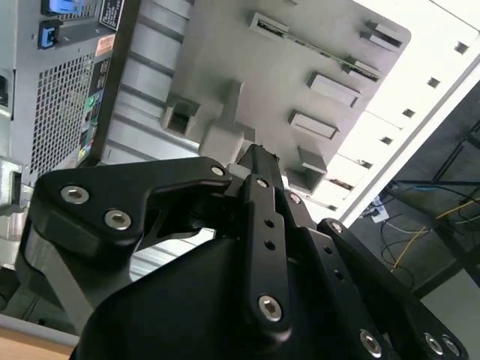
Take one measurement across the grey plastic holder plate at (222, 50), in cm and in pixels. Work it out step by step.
Actual span ~ 21.6 cm
Edge pixels: (183, 43), (369, 100)
Span in the image = sqrt((369 - 183)**2 + (100 - 43)**2) = 195 px
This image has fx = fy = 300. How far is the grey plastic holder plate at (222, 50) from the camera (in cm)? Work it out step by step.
Depth = focal length * actual span / span in the image = 300 * 21.6 / 195 = 33.2 cm
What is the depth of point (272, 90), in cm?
33.5
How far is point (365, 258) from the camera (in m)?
0.105
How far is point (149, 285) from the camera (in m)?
0.064
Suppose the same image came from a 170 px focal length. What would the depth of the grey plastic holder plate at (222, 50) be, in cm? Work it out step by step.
Depth = focal length * actual span / span in the image = 170 * 21.6 / 195 = 18.8 cm
